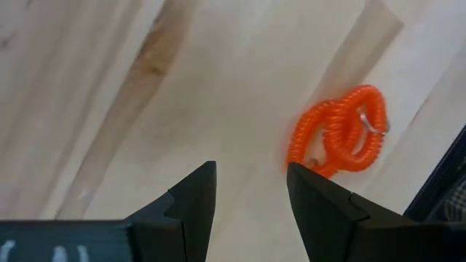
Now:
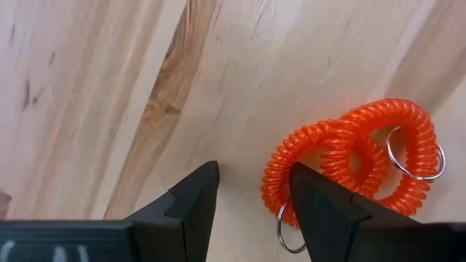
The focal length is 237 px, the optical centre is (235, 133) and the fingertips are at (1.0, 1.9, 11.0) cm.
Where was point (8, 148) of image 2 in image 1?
out of view
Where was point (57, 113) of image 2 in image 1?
[31, 60]
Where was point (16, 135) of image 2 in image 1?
out of view
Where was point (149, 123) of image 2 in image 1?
[134, 81]
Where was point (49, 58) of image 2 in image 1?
[24, 5]
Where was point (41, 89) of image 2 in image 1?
[13, 35]
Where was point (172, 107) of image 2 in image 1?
[157, 69]
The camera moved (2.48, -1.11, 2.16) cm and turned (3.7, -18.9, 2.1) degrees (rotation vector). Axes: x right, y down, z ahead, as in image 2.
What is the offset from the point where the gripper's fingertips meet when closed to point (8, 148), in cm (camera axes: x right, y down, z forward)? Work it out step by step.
In image 1: out of view, so can't triangulate
Depth by eye ≈ 10.0 cm
Right of the camera = (x - centre x) * depth / focal length = (8 - 235) * 10.0 / 237 = -9.6 cm
Down from the camera = (y - centre y) * depth / focal length = (148 - 133) * 10.0 / 237 = 0.6 cm
Offset = (right, down, depth) - fingertips = (-9.6, 0.6, 10.0) - (1.0, 1.9, 11.0) = (-10.6, -1.3, -1.0) cm
Between the fingers? no
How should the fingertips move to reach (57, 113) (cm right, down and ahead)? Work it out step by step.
In image 1: (31, 60)
Lens distortion: small
With the camera's turn undone = (31, 60) rotated by (-3.7, 18.9, -2.1) degrees = (140, 93)
Shift in x = 140 - 57 = 83 px
Pixels from centre = 140 - 235 = -95 px
Depth = (focal length * move right - pixels from centre * move ahead) / shift = (237 * 2.48 - (-95) * 2.16) / 83 = (587.76 - (-205.2)) / 83 = 792.96 / 83 = 9.6 cm
Right of the camera = (x - centre x) * depth / focal length = (57 - 235) * 9.6 / 237 = -7.2 cm
Down from the camera = (y - centre y) * depth / focal length = (113 - 133) * 9.6 / 237 = -0.8 cm
Offset = (right, down, depth) - fingertips = (-7.2, -0.8, 9.6) - (1.0, 1.9, 11.0) = (-8.2, -2.7, -1.4) cm
Between the fingers? no
